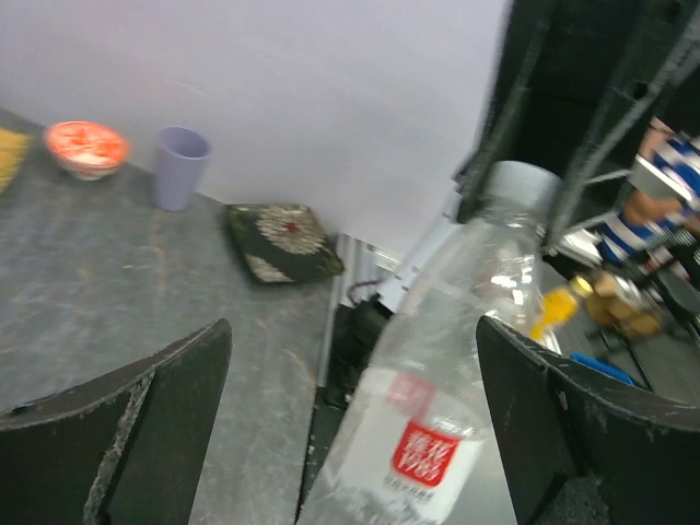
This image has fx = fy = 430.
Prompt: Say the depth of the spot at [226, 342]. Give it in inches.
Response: roughly 5.8 inches

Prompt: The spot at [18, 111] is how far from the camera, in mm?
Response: roughly 780 millimeters

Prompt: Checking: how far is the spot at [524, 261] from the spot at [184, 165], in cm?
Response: roughly 62.6 centimeters

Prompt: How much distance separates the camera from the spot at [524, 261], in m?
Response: roughly 0.183 meters

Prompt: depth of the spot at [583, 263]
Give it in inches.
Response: roughly 57.5 inches

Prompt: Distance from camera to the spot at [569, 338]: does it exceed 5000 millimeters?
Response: nope

